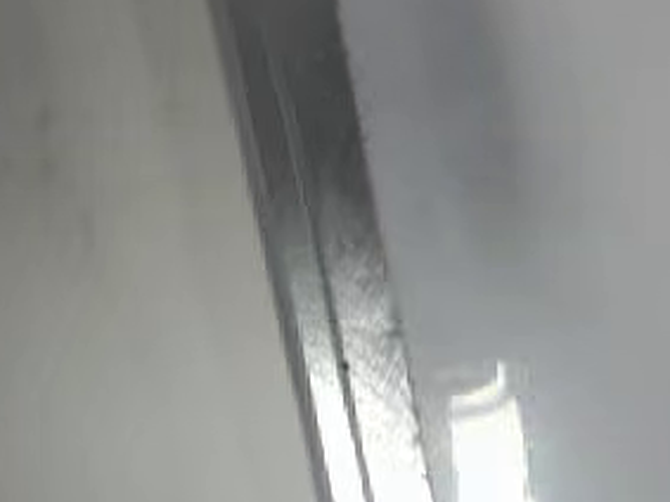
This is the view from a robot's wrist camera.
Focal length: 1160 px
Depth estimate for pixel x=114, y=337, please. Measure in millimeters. 194 millimeters.
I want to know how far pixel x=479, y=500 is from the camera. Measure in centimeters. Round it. Estimated at 20 centimeters.
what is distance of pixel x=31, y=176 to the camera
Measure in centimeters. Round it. Depth: 19 centimeters.
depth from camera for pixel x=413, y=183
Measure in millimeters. I'd say 194 millimeters.
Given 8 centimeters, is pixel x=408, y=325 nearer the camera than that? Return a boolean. False
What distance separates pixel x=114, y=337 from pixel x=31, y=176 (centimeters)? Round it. It comes to 3 centimeters.
